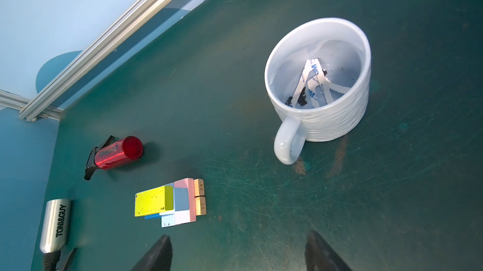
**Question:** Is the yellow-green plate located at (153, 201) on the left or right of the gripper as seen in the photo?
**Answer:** left

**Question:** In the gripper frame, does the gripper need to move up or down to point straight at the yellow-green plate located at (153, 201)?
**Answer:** down

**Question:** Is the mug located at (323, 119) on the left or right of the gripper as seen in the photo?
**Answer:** right

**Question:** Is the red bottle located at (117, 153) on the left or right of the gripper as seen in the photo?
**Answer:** left

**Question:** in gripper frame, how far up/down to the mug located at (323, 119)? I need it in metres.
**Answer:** up by 0.026

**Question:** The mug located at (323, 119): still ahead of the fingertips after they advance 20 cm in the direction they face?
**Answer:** No.

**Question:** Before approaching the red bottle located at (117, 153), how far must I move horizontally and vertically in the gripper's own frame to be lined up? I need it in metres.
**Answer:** left by 0.227 and down by 0.101

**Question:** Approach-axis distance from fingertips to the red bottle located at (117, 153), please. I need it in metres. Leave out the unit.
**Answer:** 0.255

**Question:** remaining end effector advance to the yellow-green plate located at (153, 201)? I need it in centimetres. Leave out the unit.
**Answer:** 12.2

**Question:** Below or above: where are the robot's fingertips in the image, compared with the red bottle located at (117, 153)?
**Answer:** Below.

